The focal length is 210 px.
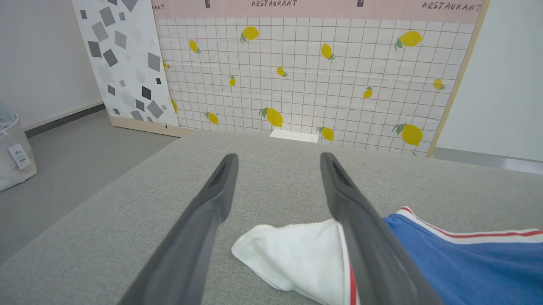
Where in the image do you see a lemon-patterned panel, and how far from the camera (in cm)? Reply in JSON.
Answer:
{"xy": [318, 72], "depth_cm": 84.3}

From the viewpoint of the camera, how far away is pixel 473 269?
0.184 m

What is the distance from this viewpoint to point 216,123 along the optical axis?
1123mm

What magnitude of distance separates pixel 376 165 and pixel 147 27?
3.751ft

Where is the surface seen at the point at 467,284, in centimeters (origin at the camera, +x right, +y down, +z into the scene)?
(18.0, 12.9, 17.4)

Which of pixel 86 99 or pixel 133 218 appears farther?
pixel 86 99

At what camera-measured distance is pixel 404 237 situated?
0.725 ft

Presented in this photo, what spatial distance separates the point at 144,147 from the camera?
1.165 meters

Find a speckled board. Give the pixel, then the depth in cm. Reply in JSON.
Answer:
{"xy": [123, 55], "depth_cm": 108.2}

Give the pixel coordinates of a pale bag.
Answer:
(12, 148)

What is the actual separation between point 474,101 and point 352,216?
1.197m

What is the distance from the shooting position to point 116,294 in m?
0.190

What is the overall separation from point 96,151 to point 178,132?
45.7cm

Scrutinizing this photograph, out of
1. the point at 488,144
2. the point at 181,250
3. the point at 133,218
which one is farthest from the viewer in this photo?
the point at 488,144

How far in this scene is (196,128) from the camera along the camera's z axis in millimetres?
1165

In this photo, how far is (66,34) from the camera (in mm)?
1339

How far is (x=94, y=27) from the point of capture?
3.431ft

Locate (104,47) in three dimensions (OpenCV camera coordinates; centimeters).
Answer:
(-90.2, -52.8, 109.3)

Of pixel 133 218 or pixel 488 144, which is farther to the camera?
pixel 488 144

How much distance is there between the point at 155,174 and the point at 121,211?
8.7 cm
